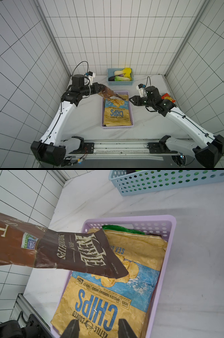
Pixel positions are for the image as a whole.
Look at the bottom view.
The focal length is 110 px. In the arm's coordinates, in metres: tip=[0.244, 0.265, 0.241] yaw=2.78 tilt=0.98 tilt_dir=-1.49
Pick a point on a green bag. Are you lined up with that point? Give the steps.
Green bag: at (117, 228)
Spot straight below the gripper: (142, 317)
Offset right in the picture: about -0.036 m
Offset up in the picture: about 0.206 m
Picture right, in the arm's axes = (cos(yaw), sin(yaw)) = (cos(2.78), sin(2.78)) = (-0.935, 0.354)
Picture up, in the arm's axes = (-sin(yaw), cos(yaw)) = (-0.354, -0.935)
Move = offset right * picture right + offset up * picture up = -0.036 * (-0.935, 0.354) + 0.206 * (-0.354, -0.935) = (-0.039, -0.205) m
Target = tip + move = (0.244, 0.265) + (-0.039, -0.205) = (0.205, 0.060) m
Length of the move = sqrt((-0.039)^2 + (-0.205)^2) = 0.209 m
Lined up (within 0.02 m)? 0.209 >= 0.02, so no
